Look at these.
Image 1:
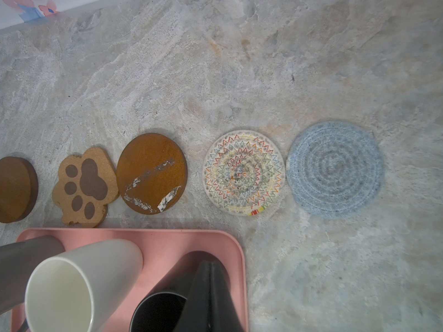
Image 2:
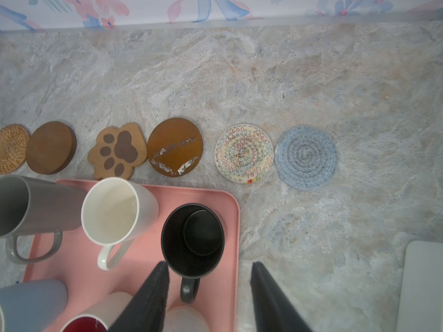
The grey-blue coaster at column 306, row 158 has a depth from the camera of 34 centimetres.
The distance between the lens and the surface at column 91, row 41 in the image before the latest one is 32 centimetres.
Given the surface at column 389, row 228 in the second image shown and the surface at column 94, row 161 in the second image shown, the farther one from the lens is the surface at column 94, row 161 in the second image shown.
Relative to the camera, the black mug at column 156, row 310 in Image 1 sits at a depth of 20 centimetres.
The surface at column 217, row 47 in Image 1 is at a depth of 27 centimetres.
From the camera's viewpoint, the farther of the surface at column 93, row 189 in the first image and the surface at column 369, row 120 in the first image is the surface at column 93, row 189 in the first image.
